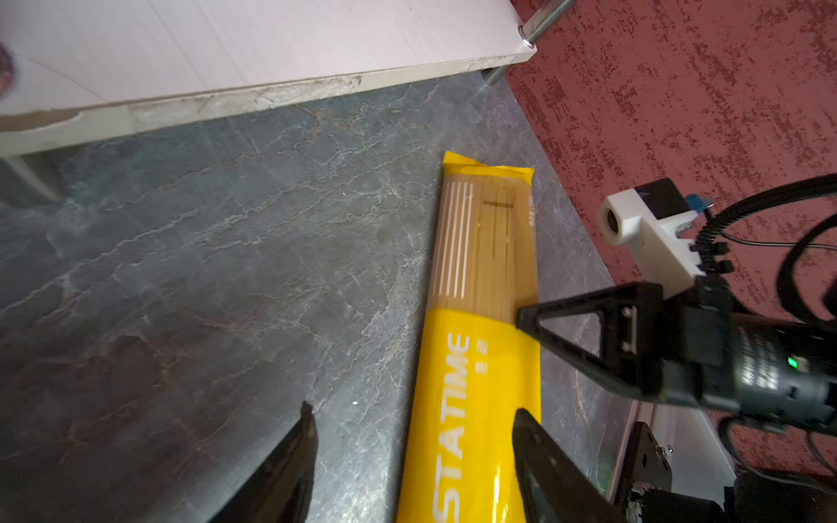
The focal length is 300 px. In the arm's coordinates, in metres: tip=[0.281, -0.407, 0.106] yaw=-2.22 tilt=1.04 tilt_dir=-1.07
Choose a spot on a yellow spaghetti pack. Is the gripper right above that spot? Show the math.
Yellow spaghetti pack: at (478, 380)
Going straight down, the gripper lands at: (316, 422)
Error right in the image ≈ 0.094 m
Error up in the image ≈ 0.021 m
Image right, in the arm's axes = (cos(yaw), sin(yaw)) = (cos(-2.22), sin(-2.22)) = (-0.605, -0.797)
Image up, in the arm's axes = (-sin(yaw), cos(yaw)) = (0.797, -0.605)
Move = error right × image right + error up × image up = 0.094 × (-0.605, -0.797) + 0.021 × (0.797, -0.605) = (-0.040, -0.088) m
Goal = tip + move = (0.281, -0.407) + (-0.040, -0.088) = (0.241, -0.495) m
Length of the move = √((-0.040)² + (-0.088)²) = 0.097 m
Lined up (within 0.02 m)? 0.097 ≥ 0.02, so no
